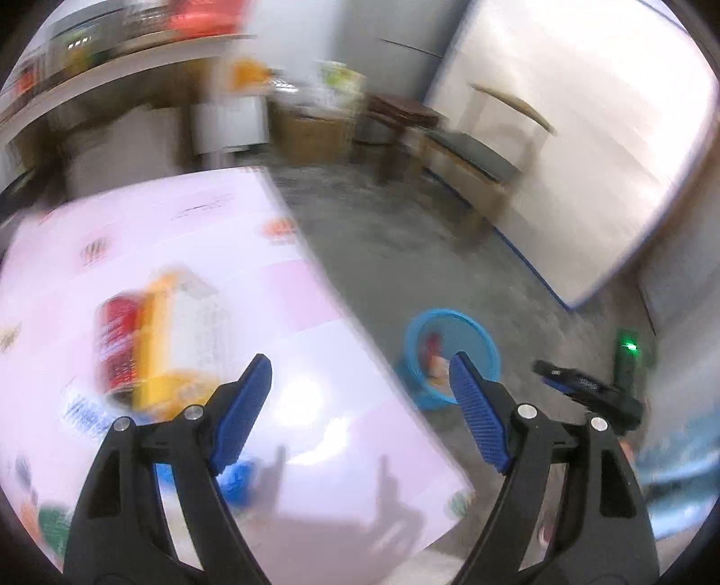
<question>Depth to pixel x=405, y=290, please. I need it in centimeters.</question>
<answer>Approx. 98.6 cm.</answer>
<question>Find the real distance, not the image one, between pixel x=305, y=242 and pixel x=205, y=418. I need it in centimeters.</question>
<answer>Approx. 99.0 cm.</answer>
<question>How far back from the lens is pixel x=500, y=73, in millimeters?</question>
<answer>Approx. 1011 mm.</answer>
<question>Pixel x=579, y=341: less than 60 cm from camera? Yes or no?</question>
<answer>No.</answer>
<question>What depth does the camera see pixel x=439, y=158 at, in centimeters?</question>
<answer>Approx. 151.9 cm.</answer>
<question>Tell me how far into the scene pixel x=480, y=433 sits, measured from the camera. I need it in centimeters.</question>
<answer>Approx. 8.0 cm.</answer>
